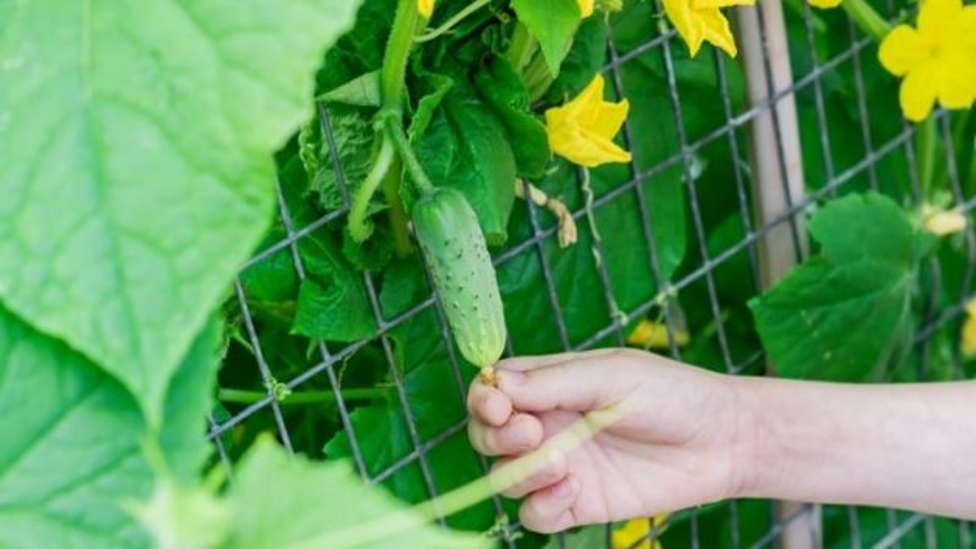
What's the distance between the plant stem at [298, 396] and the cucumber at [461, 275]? That's roughly 7.1 in.
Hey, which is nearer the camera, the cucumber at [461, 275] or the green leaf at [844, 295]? It looks like the cucumber is nearer.
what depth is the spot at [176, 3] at Roughly 34.3 in from the viewpoint.
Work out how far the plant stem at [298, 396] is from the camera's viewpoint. Around 49.7 in.
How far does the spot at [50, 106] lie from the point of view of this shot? 34.3 in from the camera.
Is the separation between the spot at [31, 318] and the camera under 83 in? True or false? true
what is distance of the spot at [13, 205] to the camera About 34.2 in from the camera.
